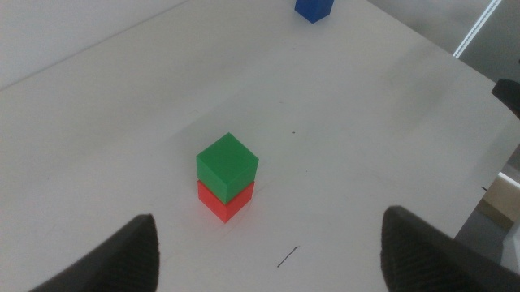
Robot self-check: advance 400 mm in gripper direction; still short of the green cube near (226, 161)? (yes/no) no
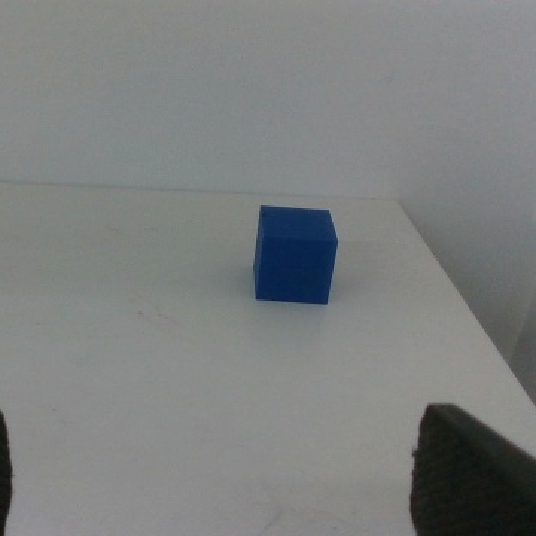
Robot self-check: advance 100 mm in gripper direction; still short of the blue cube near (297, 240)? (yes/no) yes
